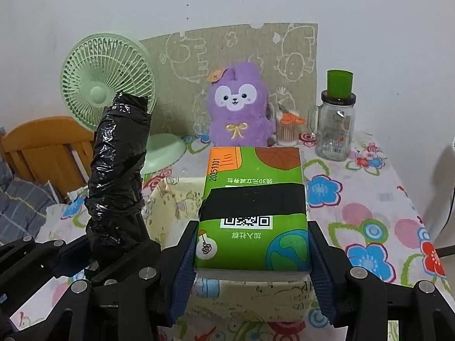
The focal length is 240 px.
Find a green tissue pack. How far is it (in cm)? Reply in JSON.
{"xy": [253, 228], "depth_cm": 10.3}
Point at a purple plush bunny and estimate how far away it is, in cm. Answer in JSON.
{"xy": [238, 97], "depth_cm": 48.7}
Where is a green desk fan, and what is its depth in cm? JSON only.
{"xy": [102, 66], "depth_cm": 33.4}
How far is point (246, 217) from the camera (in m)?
0.107
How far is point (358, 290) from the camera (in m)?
0.067
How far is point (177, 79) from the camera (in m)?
0.564
